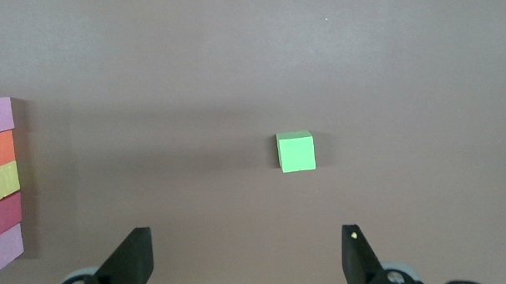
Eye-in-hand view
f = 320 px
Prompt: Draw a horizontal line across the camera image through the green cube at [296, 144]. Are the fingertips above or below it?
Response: below

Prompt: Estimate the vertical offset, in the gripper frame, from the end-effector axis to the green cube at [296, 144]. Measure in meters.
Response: down: 0.043 meters

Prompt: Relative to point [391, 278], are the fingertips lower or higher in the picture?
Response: higher

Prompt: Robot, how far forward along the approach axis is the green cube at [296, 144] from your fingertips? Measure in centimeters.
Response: 39.7 centimeters

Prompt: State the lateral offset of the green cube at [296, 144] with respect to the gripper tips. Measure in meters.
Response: right: 0.061 meters

